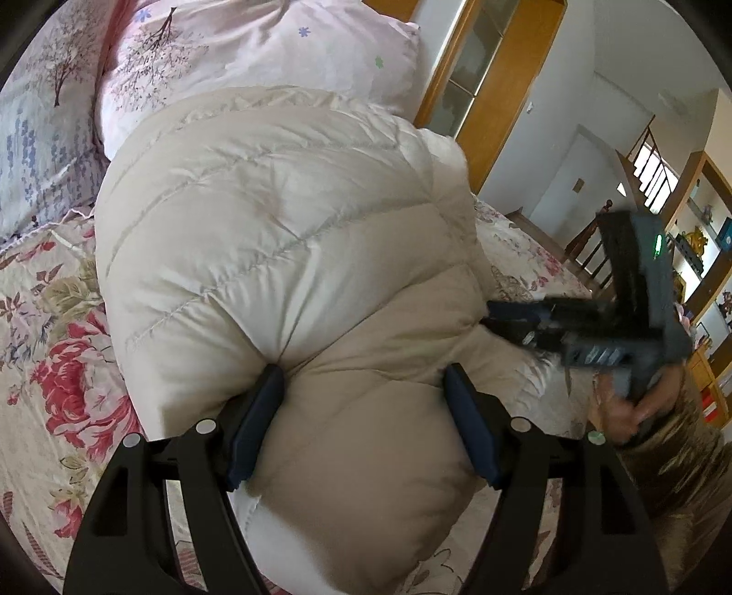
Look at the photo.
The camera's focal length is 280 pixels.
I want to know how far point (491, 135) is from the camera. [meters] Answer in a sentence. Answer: The range from the camera to point (491, 135) is 1.40m.
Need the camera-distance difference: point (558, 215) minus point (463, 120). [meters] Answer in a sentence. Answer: The depth gap between point (463, 120) and the farther point (558, 215) is 1.85m.
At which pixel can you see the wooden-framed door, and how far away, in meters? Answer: (495, 78), 1.19m
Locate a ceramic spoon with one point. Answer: I can't answer that: there isn't a ceramic spoon in the photo.
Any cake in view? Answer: No.
